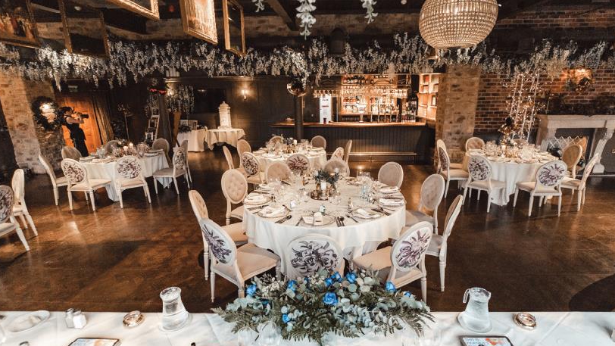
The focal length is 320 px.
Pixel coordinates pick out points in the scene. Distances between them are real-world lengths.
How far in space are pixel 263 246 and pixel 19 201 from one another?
4.14 metres

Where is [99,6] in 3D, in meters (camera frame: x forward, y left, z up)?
(6.56, 4.32, 3.46)

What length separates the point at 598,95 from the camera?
8114mm

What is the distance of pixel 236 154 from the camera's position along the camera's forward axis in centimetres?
1178

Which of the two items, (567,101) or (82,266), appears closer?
(82,266)

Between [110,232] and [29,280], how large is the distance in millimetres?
1350

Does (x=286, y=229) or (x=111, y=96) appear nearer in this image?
(x=286, y=229)

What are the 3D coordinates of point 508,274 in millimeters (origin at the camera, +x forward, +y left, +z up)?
(3628, -2271, -1150)

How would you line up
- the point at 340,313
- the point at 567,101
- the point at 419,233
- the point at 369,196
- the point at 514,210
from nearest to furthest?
the point at 340,313
the point at 419,233
the point at 369,196
the point at 514,210
the point at 567,101

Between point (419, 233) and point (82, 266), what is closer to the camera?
point (419, 233)

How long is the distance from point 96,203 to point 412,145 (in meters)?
8.20

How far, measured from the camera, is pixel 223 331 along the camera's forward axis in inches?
68.4

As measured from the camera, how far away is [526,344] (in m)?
1.63

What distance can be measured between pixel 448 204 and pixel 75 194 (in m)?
7.82

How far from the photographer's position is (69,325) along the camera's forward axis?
1.76m

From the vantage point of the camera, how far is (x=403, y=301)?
5.43 feet

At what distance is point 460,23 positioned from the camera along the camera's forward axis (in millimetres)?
2704

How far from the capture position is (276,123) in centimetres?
1126

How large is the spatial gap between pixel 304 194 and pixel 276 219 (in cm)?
68

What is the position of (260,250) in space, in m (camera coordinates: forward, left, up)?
(3.29, 0.49, -0.81)

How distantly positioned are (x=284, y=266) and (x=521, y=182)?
187 inches

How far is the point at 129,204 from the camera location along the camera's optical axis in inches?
244

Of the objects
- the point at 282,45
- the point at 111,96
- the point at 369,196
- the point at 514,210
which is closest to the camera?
the point at 369,196
